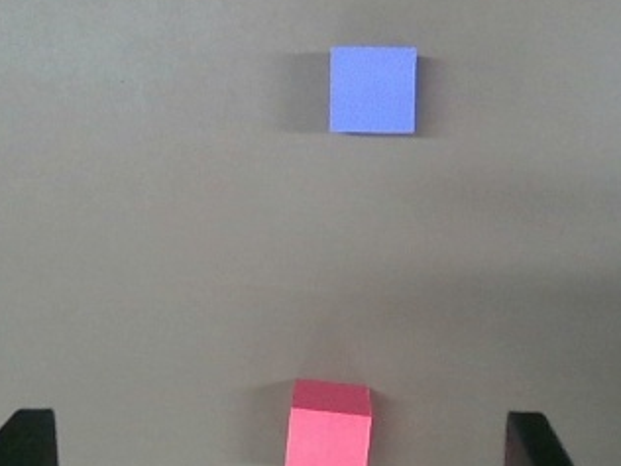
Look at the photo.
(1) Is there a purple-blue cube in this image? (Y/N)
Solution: Y
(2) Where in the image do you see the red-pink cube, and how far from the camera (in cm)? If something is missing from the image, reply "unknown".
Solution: (327,435), 57.5 cm
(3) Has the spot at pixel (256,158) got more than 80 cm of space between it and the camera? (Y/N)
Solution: N
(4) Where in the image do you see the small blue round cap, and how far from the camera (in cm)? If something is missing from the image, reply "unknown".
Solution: unknown
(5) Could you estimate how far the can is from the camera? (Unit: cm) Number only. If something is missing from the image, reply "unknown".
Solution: unknown
